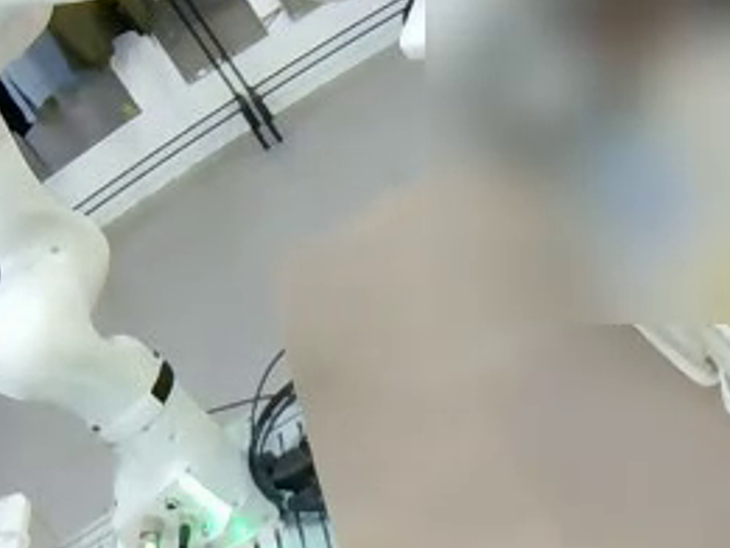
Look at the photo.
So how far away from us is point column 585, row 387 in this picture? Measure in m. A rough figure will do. 0.83 m.
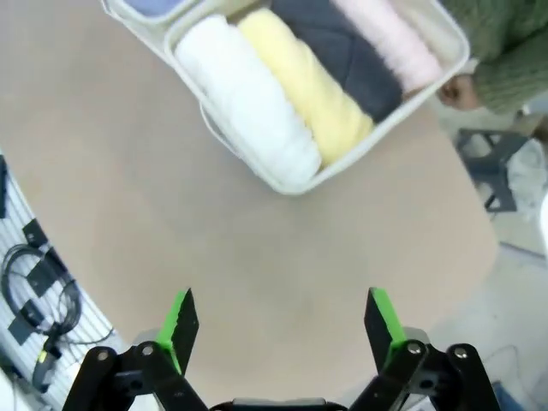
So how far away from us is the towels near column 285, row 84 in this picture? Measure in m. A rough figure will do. 0.33 m.
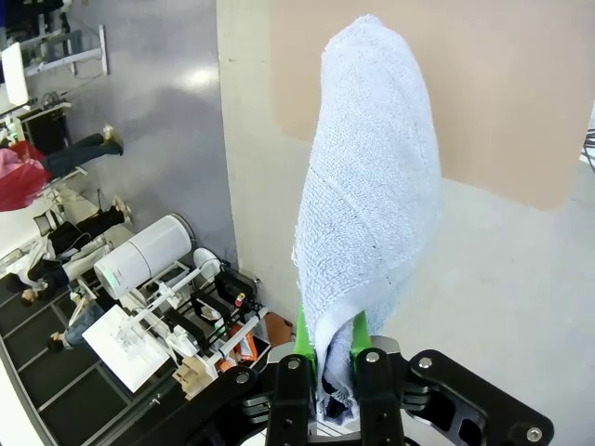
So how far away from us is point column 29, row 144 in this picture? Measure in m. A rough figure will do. 2.52 m.
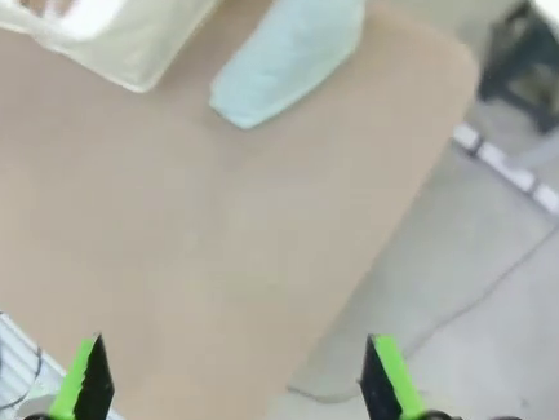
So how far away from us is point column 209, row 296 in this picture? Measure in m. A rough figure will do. 0.51 m.
